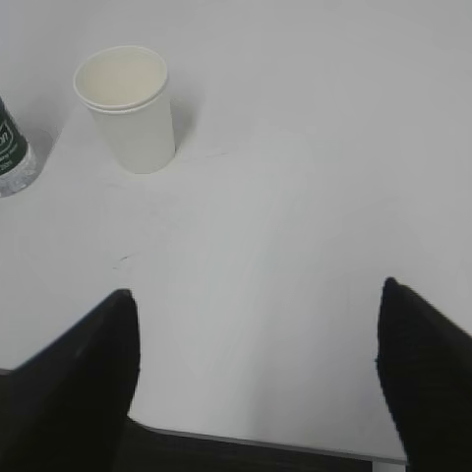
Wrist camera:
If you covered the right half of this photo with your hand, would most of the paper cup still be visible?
yes
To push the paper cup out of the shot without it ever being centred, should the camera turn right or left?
right
